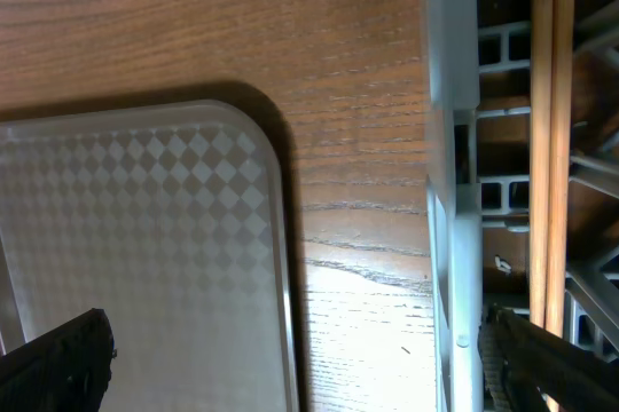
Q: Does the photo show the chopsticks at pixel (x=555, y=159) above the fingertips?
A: yes
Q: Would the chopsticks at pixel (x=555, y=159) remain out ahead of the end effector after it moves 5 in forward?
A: no
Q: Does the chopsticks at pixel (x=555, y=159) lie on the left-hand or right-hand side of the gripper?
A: right
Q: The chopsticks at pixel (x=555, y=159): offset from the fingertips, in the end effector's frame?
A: 4.4 in to the right, 1.0 in up, 3.0 in forward
